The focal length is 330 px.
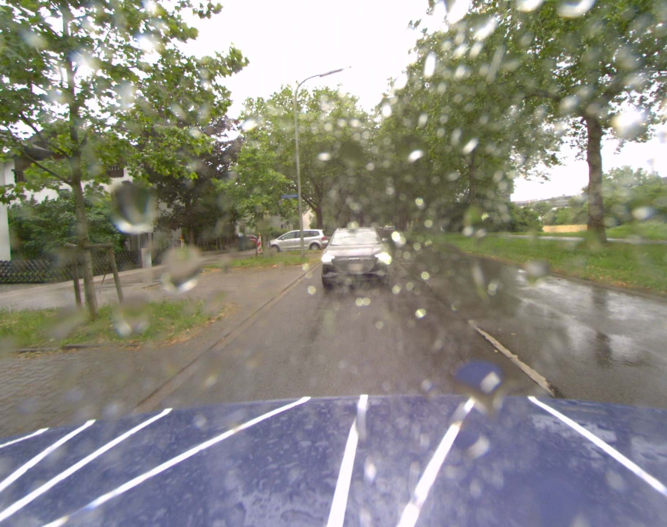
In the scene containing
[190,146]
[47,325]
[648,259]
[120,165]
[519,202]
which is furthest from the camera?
[519,202]

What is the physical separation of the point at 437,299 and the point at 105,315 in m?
6.58

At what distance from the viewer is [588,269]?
889 centimetres

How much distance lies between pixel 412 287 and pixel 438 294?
1312 mm

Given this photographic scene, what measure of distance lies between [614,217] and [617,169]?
34.0 m

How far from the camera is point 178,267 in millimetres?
18083

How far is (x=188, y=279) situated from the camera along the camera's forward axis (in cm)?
1323

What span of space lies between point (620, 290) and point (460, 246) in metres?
13.5

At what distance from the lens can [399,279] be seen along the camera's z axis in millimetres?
10343

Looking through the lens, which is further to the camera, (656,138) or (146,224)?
(146,224)

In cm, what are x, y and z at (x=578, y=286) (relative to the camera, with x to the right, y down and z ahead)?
(623, 58, 782)

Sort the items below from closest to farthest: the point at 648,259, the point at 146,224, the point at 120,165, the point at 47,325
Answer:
the point at 120,165 < the point at 47,325 < the point at 648,259 < the point at 146,224

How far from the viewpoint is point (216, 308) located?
7.45 meters

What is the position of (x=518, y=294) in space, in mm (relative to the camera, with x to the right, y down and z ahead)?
(4284, 712, 7258)

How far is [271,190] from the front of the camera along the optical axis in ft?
57.0

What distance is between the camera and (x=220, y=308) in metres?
7.57

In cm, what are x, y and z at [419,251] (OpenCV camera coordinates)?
(557, -76, 2048)

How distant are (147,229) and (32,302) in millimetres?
17642

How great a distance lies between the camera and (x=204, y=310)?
7.06 meters

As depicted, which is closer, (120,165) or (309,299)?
(120,165)

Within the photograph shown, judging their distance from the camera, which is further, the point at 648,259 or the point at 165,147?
the point at 648,259

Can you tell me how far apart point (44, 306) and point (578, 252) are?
16.8 metres

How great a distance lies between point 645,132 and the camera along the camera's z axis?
1266 centimetres
